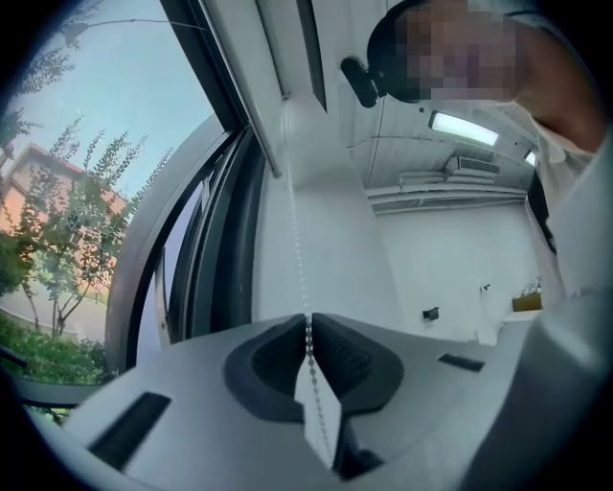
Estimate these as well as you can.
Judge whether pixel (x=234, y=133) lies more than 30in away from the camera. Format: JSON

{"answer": false}

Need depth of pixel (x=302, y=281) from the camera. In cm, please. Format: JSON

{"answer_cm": 22.2}

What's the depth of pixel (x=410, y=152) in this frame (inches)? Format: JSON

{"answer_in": 55.9}

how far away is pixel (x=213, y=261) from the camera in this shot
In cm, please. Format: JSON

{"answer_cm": 19.1}

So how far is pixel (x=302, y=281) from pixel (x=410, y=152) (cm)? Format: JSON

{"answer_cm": 216.5}

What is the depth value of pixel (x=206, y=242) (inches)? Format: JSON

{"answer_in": 7.2}

